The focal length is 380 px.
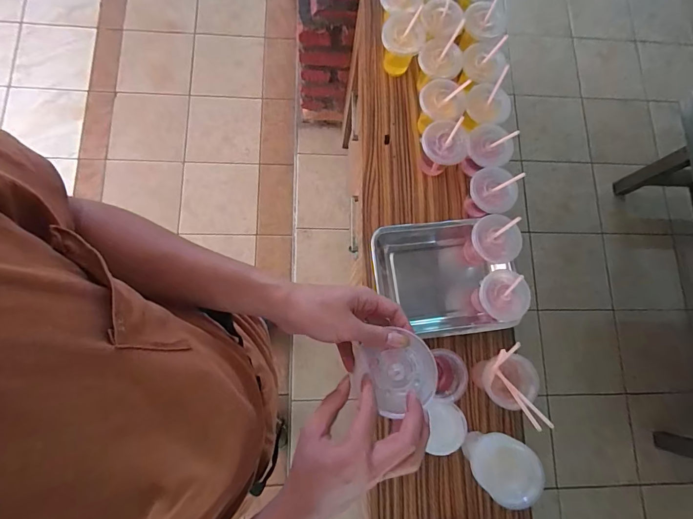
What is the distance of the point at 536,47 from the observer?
162.8 centimetres

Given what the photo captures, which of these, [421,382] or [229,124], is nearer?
[421,382]

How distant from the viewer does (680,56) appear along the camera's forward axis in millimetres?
1672

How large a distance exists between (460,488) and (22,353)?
0.732 metres

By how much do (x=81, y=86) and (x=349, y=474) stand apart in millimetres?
1800

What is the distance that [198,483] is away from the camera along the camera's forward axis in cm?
31.4

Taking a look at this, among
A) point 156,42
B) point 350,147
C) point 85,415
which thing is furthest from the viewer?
point 156,42

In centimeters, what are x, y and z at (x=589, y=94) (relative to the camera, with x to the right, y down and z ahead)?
(103.7, -70.4, 161.5)

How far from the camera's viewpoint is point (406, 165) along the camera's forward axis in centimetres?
81.0

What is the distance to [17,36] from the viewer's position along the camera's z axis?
1.551 m

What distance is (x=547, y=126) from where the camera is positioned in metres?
1.507

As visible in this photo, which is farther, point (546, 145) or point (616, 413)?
point (546, 145)

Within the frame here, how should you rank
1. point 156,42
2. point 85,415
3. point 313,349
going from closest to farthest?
point 85,415
point 313,349
point 156,42

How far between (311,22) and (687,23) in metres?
1.806

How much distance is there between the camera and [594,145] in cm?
150.7

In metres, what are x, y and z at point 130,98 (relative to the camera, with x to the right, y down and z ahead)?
(-0.870, -0.648, 1.525)

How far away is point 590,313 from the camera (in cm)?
138.3

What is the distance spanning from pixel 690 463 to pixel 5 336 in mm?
1808

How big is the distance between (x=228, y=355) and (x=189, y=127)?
4.598 feet

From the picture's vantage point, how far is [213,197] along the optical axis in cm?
147.8

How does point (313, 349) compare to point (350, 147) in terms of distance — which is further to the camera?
point (350, 147)

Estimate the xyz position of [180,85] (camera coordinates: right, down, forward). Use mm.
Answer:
(-684, -718, 1561)

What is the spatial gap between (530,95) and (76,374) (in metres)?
1.760
